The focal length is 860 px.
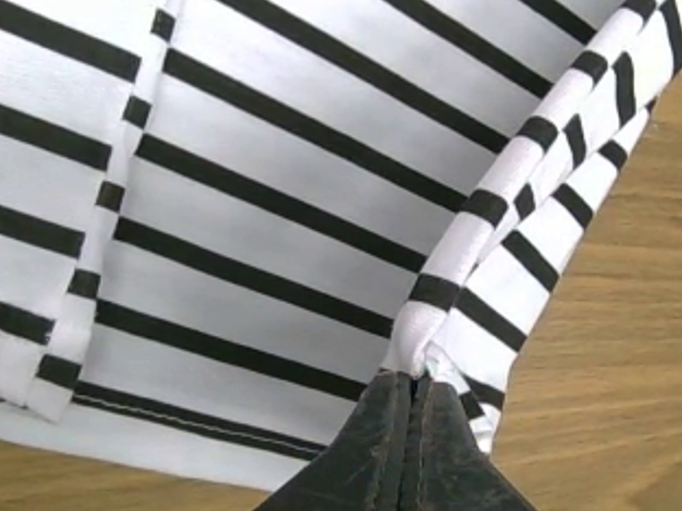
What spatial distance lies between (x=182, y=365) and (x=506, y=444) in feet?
0.333

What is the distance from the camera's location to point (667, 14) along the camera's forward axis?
0.630 feet

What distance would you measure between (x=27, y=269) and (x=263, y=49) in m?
0.069

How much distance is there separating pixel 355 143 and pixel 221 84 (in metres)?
0.034

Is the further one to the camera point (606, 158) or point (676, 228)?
point (676, 228)

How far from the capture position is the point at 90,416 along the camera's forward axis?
19.6cm

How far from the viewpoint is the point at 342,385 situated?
222mm

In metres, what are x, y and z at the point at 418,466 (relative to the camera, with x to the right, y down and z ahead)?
(0.009, 0.025, 0.099)

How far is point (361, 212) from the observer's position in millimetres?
213

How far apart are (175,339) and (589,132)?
107mm

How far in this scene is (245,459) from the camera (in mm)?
214

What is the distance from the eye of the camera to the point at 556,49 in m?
0.223

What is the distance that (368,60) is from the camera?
0.205 meters

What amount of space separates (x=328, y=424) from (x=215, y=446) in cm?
3.0

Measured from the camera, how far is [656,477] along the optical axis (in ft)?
0.913

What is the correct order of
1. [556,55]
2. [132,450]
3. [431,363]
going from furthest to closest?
1. [556,55]
2. [132,450]
3. [431,363]

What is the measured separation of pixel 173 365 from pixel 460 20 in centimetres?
10.8

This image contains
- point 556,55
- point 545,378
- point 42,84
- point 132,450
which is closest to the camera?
point 42,84

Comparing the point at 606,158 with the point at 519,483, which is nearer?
the point at 606,158

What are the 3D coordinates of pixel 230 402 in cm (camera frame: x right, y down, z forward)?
(-2.6, 3.6, 21.0)

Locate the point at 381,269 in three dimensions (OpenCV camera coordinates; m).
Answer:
(0.011, 0.004, 0.219)

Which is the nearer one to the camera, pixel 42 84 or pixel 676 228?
pixel 42 84

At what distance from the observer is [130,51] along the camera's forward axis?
18.1 cm
